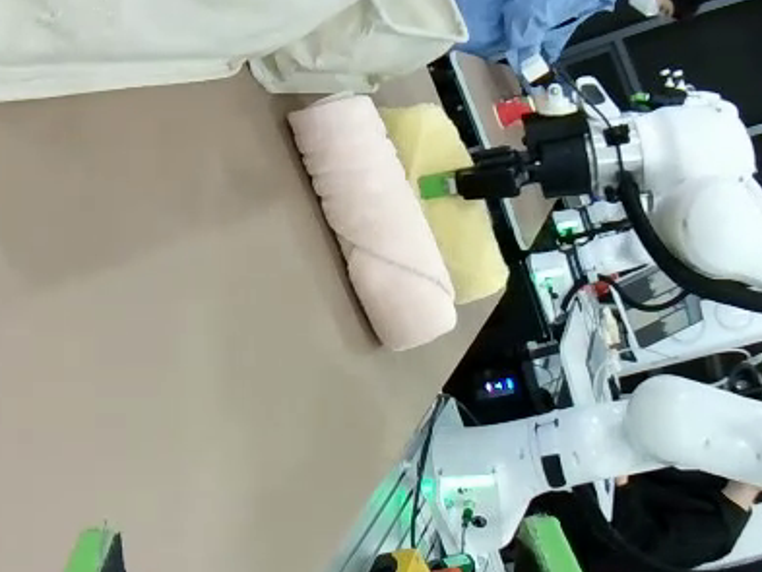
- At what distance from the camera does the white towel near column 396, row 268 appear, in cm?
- 55.2 centimetres
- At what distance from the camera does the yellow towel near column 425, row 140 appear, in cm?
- 67.8 centimetres
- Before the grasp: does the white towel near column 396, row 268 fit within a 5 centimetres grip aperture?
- no
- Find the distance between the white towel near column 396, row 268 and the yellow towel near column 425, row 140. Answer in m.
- 0.197 metres
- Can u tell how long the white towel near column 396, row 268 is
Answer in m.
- 0.211 metres
